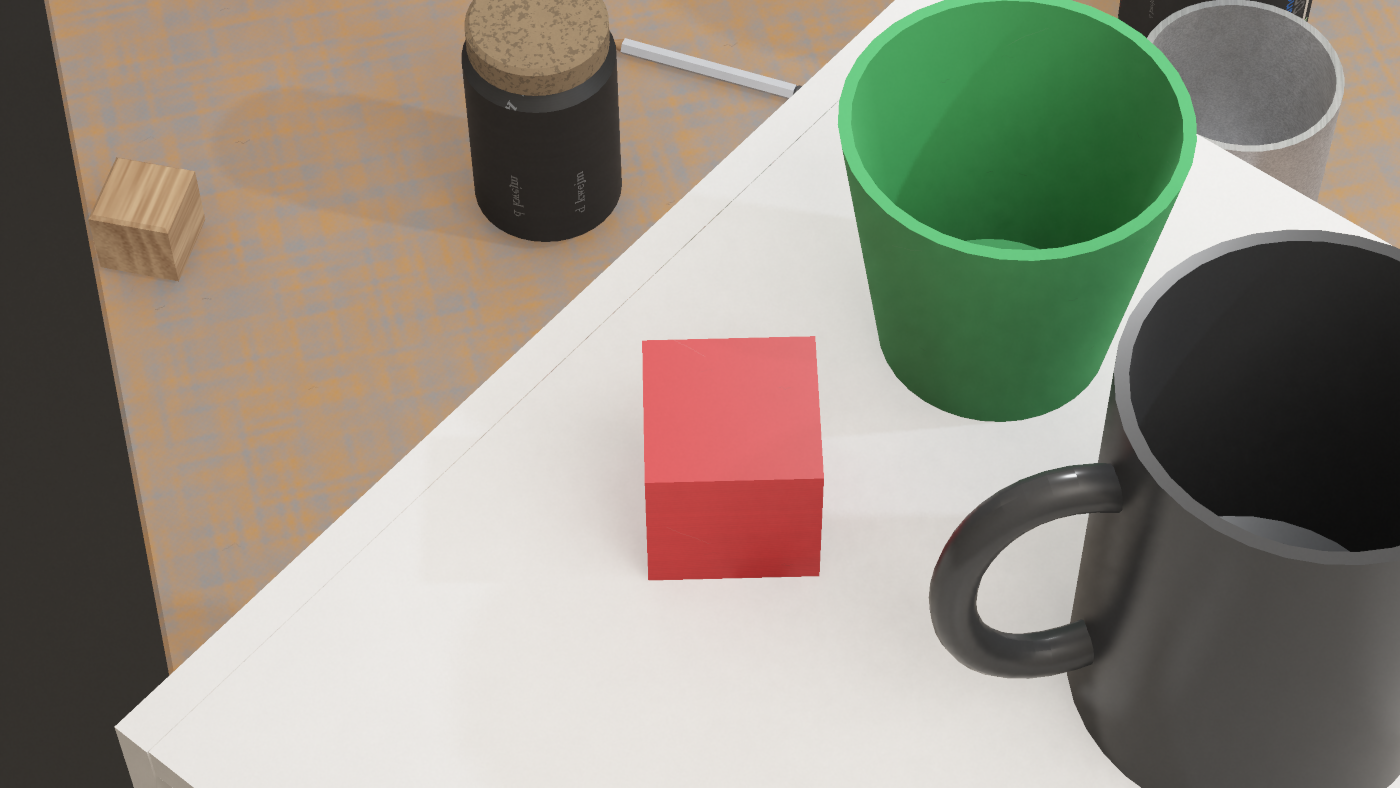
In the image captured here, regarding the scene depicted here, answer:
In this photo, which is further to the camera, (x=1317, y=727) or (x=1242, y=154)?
(x=1242, y=154)

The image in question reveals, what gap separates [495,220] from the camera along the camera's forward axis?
1217 millimetres

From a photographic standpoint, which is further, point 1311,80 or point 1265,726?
point 1311,80

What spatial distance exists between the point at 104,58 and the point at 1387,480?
756 mm

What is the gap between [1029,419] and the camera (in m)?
0.723

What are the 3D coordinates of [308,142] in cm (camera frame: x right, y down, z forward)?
(-16.3, -10.5, 125.6)

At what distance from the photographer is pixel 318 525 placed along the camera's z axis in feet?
3.746

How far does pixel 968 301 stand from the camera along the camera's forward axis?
26.53 inches

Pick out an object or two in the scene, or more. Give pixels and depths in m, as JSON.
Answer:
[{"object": "jar", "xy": [542, 115], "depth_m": 1.154}, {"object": "mug", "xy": [1198, 594], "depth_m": 0.597}]

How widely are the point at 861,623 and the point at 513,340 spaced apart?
0.521 metres

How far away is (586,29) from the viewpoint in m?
1.151

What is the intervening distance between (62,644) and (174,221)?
951mm

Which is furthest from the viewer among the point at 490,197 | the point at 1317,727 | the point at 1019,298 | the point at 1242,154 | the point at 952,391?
the point at 490,197

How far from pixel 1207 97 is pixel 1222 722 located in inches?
23.89

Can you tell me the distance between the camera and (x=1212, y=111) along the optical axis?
47.38 inches

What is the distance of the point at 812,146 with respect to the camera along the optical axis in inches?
30.51

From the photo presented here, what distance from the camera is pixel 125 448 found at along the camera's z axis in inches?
85.83

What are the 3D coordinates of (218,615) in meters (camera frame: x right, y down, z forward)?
(-0.178, 0.082, 1.118)
